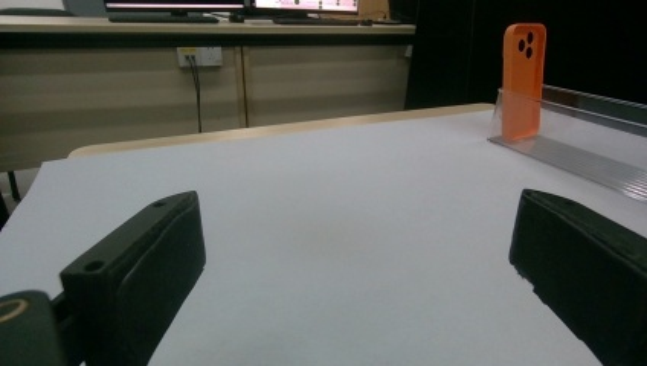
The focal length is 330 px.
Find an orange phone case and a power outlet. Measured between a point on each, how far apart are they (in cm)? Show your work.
Orange phone case: at (524, 38), depth ≈ 44.5 cm
Power outlet: at (208, 55), depth ≈ 135.5 cm
Offset across the image ≈ 81.6 cm
Depth offset = 135.5 - 44.5 = 91.0 cm
Distance = √(offset across the image² + depth offset²) = √(81.6² + 91.0²) = 122.2 cm
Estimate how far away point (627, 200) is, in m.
0.339
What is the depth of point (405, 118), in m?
0.609
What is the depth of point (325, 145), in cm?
43.7
